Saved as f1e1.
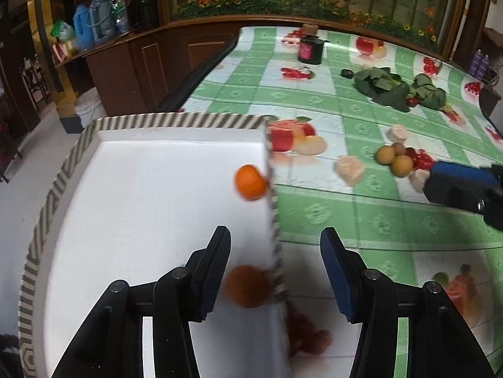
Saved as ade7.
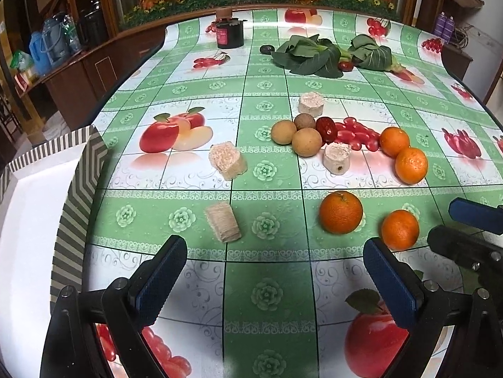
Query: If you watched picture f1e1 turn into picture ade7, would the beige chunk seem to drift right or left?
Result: left
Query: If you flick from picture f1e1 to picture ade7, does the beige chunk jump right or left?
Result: left
